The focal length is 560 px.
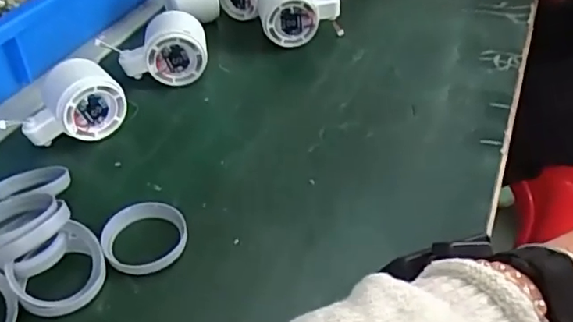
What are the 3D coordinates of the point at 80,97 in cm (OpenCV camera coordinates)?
(-17.2, -5.3, 46.8)

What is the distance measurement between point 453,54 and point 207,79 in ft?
0.846

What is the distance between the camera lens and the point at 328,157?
1.540 feet

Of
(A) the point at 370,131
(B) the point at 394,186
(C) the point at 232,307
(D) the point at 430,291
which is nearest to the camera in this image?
(D) the point at 430,291

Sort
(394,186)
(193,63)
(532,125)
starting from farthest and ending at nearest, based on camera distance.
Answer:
1. (532,125)
2. (193,63)
3. (394,186)

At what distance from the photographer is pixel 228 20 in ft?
2.156

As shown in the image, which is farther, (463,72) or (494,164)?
(463,72)

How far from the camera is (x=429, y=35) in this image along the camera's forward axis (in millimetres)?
630

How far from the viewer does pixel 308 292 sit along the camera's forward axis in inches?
14.72

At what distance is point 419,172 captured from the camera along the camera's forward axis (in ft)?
1.514

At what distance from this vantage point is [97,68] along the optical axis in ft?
1.656

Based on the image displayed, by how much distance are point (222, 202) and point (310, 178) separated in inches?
2.83

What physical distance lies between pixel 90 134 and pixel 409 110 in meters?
0.288

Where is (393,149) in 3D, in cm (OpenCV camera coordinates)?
(9.1, -1.0, 48.1)

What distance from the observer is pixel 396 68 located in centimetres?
58.5

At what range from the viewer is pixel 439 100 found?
20.87 inches

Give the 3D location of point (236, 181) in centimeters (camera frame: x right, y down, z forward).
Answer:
(-4.0, 1.6, 45.2)

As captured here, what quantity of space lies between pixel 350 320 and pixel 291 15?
1.383 feet

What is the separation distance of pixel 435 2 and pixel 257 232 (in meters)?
0.448

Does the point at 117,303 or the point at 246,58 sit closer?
the point at 117,303

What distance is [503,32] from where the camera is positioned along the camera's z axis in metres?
0.618

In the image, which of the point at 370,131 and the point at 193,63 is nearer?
the point at 370,131

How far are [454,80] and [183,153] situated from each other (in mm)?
273
